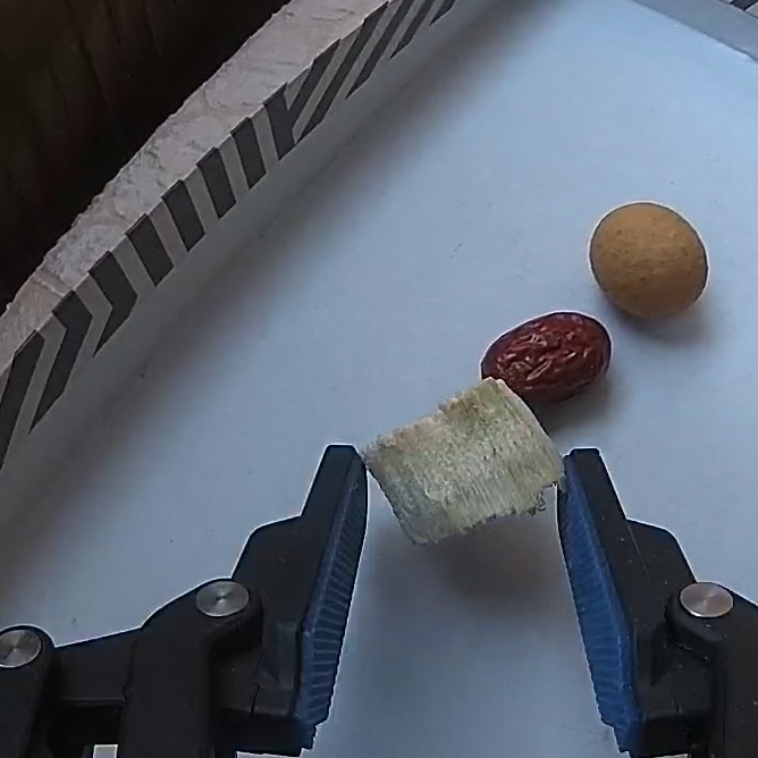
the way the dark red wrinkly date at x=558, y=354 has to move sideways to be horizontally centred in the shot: left.
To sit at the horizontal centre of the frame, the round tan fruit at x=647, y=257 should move left.
